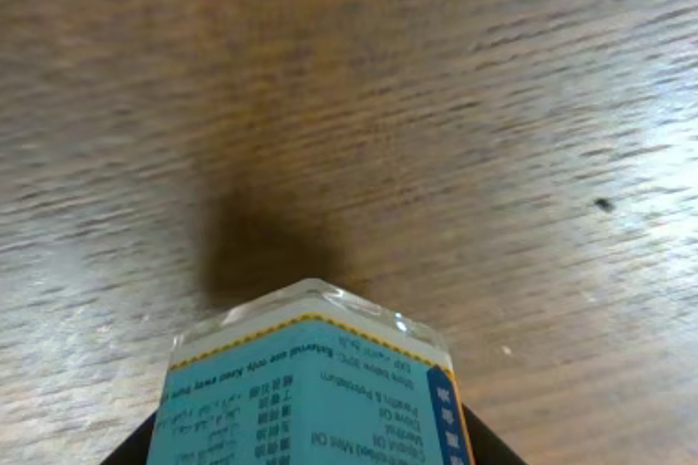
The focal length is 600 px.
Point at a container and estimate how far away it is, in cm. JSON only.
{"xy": [312, 458], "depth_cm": 6.4}
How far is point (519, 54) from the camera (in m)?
0.08
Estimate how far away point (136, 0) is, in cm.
7.3
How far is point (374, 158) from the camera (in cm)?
8.7
